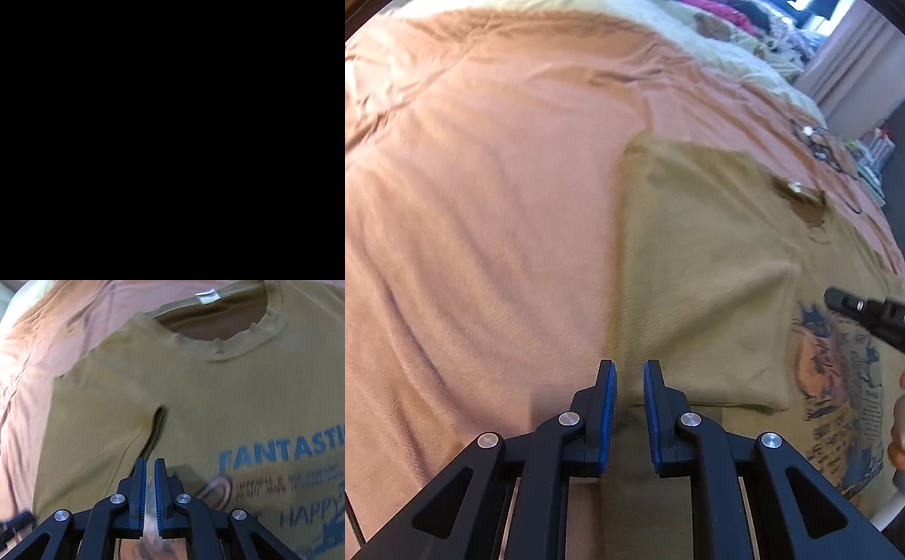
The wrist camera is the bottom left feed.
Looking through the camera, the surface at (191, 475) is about 13.9 centimeters away.
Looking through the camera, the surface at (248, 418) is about 13.9 centimeters away.
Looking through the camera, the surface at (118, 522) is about 7.0 centimeters away.
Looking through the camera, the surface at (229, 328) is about 17.5 centimeters away.
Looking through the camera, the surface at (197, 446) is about 14.6 centimeters away.
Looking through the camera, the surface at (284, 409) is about 12.9 centimeters away.
